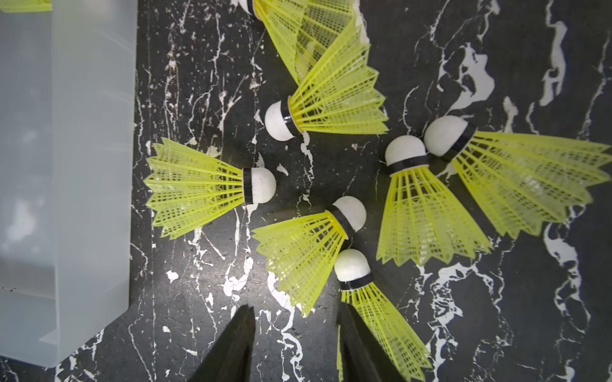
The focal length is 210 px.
Say the translucent frosted storage box at (67, 49) is blown rightward. Does it drift toward the middle or the edge of the image? the middle
In a list sorted by decreasing x-coordinate, would an object exactly at the image centre come before or after the shuttlecock at (198, 187)? before
